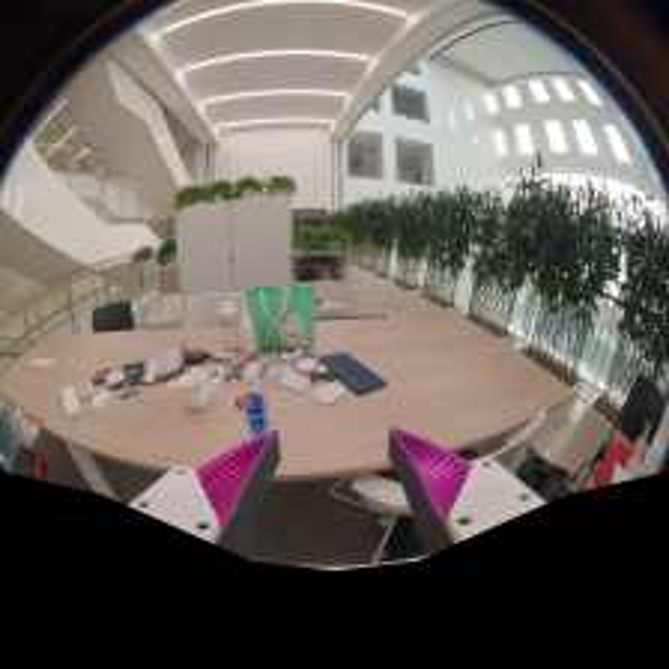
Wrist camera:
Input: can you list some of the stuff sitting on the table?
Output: green bag, white cup, cables, dark blue flat item, small white items
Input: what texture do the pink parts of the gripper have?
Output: rows of parallel ridges
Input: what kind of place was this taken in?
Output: it's a bright, modern indoor space with high ceilings and lots of greenery.
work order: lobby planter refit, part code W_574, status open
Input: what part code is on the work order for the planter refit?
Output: the part code is W_574.
Input: Estimate the distance from the camera to pixel (443,255). Answer in cm. Answer in a sentence.
Output: The camera is 309 cm from pixel (443,255).
Input: distance from camera to the point at pixel (282,315)? Answer in cm. Answer in a sentence.
Output: It's roughly 106 cm from the lens.
